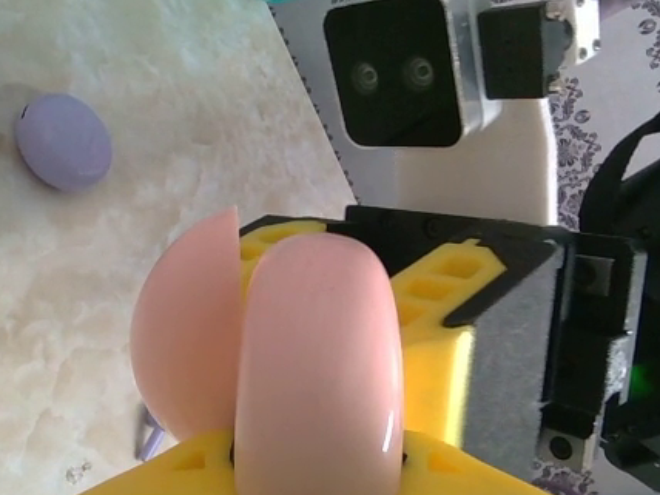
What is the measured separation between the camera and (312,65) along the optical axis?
689 millimetres

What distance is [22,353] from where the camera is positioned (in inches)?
10.04

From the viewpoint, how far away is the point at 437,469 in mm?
81

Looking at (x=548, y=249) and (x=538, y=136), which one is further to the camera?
(x=538, y=136)

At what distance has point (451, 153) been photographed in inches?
7.14

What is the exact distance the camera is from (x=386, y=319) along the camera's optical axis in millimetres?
74

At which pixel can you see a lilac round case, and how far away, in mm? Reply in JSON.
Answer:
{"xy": [63, 142], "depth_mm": 286}

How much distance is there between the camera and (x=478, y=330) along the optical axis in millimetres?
108

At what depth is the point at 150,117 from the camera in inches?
14.98

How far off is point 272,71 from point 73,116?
0.289m

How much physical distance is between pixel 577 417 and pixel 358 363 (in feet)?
0.363

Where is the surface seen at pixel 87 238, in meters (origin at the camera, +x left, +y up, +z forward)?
(0.124, 0.005, 0.306)

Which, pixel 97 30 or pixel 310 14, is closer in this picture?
pixel 97 30

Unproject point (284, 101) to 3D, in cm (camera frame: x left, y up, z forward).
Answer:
(4.2, 13.6, 56.3)

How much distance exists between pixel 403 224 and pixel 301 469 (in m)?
0.115

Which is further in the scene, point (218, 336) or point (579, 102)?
point (579, 102)

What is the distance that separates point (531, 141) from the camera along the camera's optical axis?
16.8cm

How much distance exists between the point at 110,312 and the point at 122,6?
0.687ft
